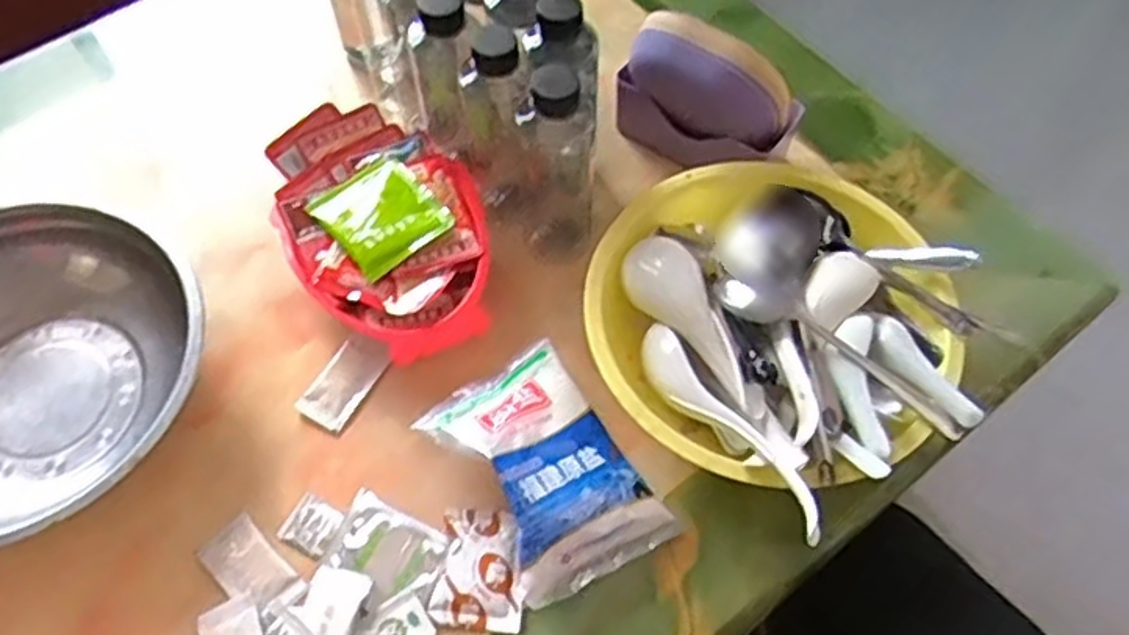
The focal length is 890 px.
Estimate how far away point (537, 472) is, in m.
0.569
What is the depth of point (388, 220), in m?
0.654
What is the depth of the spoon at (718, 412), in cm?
56.4
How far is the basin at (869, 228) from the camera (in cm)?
63.0
